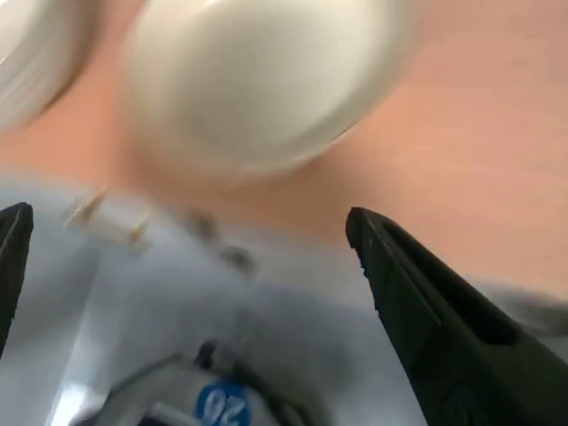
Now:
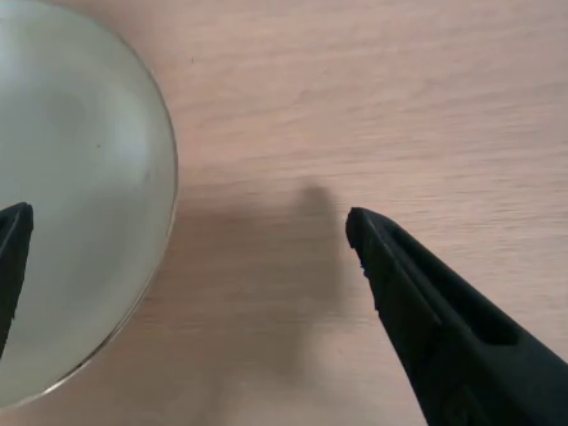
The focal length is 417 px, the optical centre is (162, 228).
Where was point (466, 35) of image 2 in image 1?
out of view
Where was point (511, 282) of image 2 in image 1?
out of view
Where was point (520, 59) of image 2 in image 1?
out of view
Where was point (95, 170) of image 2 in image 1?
[317, 70]
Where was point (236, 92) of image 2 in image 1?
[447, 30]
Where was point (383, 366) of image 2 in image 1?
[513, 245]
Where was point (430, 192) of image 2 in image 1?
out of view
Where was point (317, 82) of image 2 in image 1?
[529, 28]
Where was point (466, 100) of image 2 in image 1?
out of view
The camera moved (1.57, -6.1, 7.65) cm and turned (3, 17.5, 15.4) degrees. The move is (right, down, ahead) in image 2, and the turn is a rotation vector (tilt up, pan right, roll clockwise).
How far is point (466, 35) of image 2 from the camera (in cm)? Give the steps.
Same point in image 1: out of view, so can't triangulate
Depth by eye ≈ 16.7 cm
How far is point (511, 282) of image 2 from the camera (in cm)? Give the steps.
Same point in image 1: out of view, so can't triangulate
Depth by eye ≈ 13.9 cm
